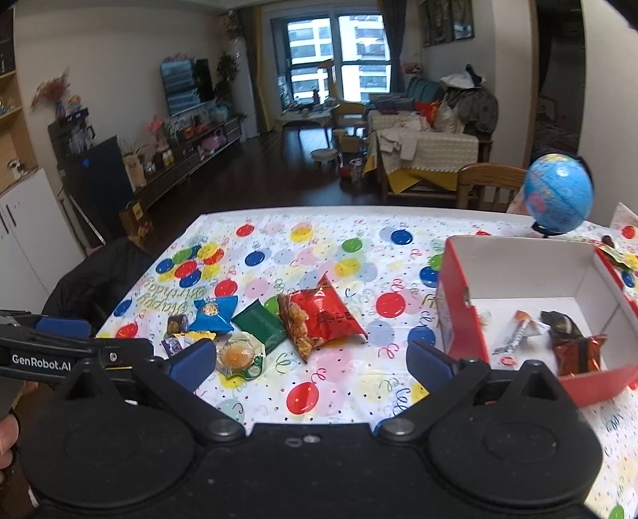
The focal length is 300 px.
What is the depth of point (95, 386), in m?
0.064
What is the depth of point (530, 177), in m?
0.382
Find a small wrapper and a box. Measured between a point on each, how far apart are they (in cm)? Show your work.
Small wrapper: pixel (242, 355), depth ≈ 33.8 cm
Box: pixel (499, 276), depth ≈ 37.0 cm
Difference across the image ≈ 36.5 cm
Depth difference = 37.0 − 33.8 = 3.2 cm
Distance = √(difference across the image² + depth difference²) = √(36.5² + 3.2²) = 36.6 cm
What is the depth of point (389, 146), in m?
1.776
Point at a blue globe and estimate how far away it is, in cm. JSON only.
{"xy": [557, 188], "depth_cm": 33.2}
